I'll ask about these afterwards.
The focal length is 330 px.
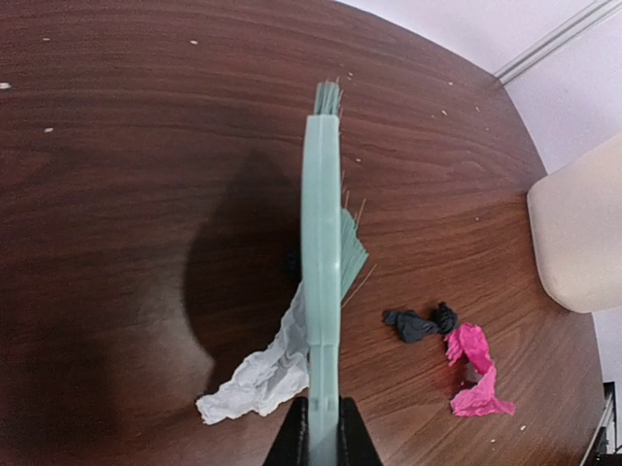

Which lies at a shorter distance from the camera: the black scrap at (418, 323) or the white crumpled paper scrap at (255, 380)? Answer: the white crumpled paper scrap
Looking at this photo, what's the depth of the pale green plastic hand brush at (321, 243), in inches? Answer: 3.2 inches
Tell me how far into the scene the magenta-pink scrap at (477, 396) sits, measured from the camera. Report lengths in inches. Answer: 8.5 inches
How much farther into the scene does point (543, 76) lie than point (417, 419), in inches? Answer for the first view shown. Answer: 12.6 inches
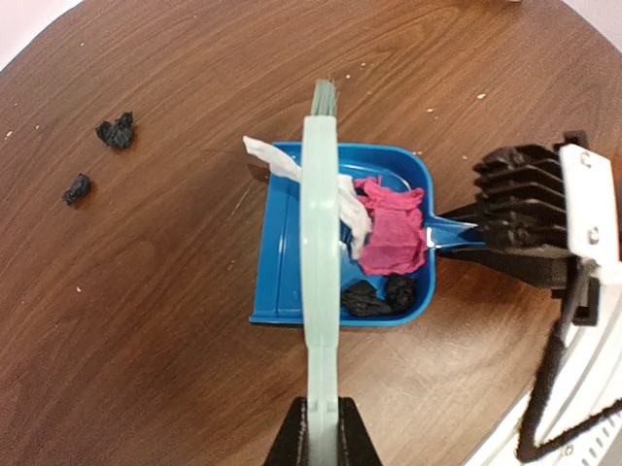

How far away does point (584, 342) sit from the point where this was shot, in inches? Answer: 7.8 inches
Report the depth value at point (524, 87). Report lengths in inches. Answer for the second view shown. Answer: 10.4 inches
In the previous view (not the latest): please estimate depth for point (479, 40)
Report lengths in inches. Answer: 18.4 inches
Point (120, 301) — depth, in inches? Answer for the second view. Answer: 8.1 inches
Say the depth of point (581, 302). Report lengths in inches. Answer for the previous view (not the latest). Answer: 13.0 inches
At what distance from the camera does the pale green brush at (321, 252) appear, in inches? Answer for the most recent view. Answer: 3.1 inches
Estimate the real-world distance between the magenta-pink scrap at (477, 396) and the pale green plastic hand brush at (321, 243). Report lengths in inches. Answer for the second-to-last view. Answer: 8.6 inches
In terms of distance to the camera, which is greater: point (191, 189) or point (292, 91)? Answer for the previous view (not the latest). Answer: point (292, 91)
